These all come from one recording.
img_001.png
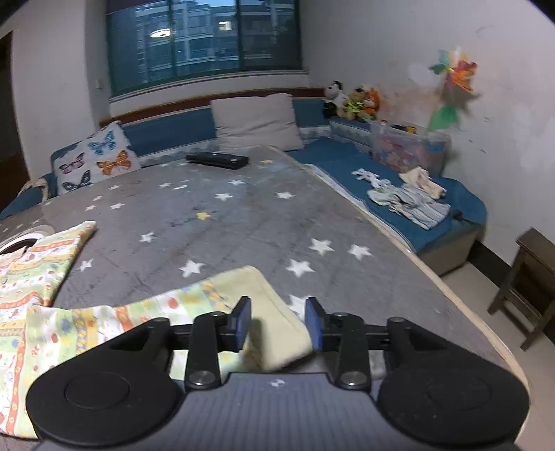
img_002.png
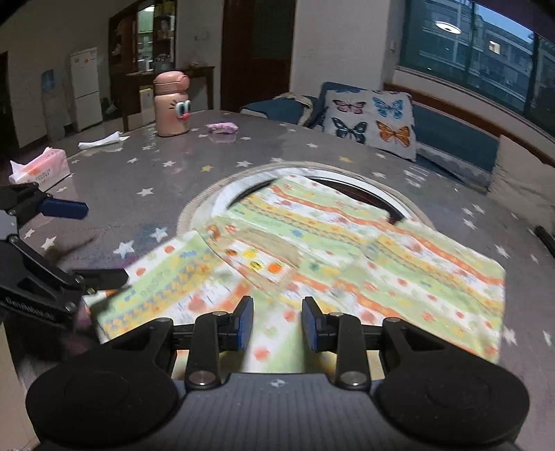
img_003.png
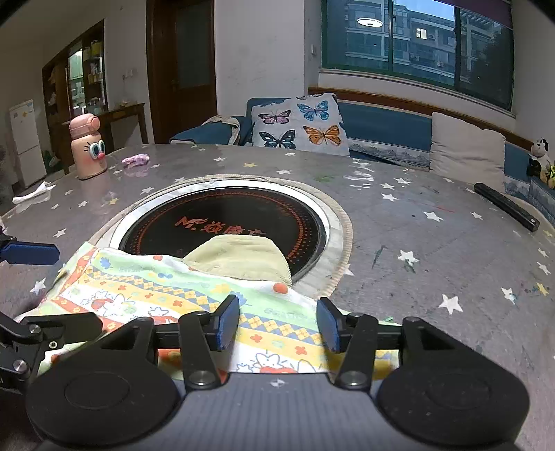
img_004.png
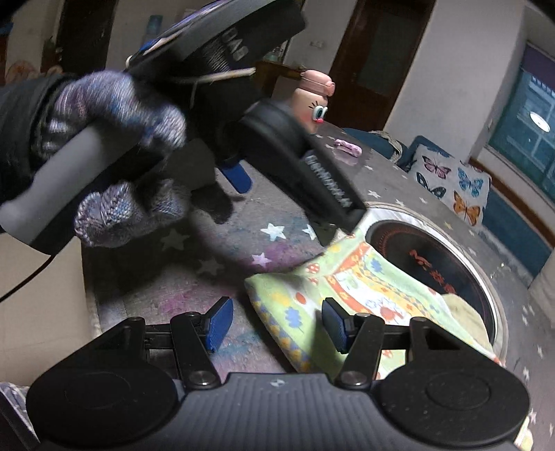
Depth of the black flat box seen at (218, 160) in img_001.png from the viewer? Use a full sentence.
The distance between the camera and the black flat box seen at (218, 160) in img_001.png comes out to 494 millimeters.
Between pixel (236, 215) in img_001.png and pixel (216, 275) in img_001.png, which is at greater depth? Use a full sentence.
Of pixel (236, 215) in img_001.png and pixel (216, 275) in img_001.png, the camera is farther from pixel (236, 215) in img_001.png.
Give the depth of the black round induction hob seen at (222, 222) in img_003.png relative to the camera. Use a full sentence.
The black round induction hob seen at (222, 222) in img_003.png is at a depth of 304 millimeters.
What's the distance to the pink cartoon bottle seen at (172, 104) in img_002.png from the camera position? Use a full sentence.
The pink cartoon bottle seen at (172, 104) in img_002.png appears at a camera distance of 474 millimeters.
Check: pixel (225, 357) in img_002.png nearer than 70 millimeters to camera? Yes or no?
no
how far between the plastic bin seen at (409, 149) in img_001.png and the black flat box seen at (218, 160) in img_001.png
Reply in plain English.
Straight-line distance, the plastic bin seen at (409, 149) in img_001.png to the black flat box seen at (218, 160) in img_001.png: 1069 millimeters.
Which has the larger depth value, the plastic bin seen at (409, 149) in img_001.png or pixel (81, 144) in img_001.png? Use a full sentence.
Of the plastic bin seen at (409, 149) in img_001.png and pixel (81, 144) in img_001.png, the more distant from the viewpoint is pixel (81, 144) in img_001.png.
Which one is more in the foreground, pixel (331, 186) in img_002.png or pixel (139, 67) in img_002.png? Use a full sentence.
Pixel (331, 186) in img_002.png and pixel (139, 67) in img_002.png differ in depth, and the closer of them is pixel (331, 186) in img_002.png.
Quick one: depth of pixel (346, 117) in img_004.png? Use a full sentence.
The camera is separated from pixel (346, 117) in img_004.png by 2477 millimeters.
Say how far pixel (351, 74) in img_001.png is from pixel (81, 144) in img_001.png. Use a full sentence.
Pixel (81, 144) in img_001.png lies at a distance from pixel (351, 74) in img_001.png of about 2135 millimeters.
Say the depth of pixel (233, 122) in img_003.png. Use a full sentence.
The distance from the camera to pixel (233, 122) in img_003.png is 1680 millimeters.
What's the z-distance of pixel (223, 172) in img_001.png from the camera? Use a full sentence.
From where the picture was taken, pixel (223, 172) in img_001.png is about 467 millimeters away.
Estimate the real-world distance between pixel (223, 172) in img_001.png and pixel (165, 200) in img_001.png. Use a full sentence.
A straight line from pixel (223, 172) in img_001.png to pixel (165, 200) in img_001.png would be 133 millimeters long.
